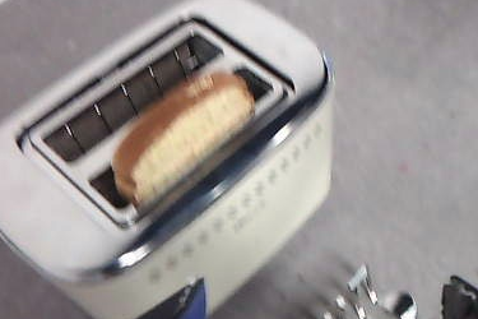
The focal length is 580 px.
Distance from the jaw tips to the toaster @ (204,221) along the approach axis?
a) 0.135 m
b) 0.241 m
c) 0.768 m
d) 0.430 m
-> b
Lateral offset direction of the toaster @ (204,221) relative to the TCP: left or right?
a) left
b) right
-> a
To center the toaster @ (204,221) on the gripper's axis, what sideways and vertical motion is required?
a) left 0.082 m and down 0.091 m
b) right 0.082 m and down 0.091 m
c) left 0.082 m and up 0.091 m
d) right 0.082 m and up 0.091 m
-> a
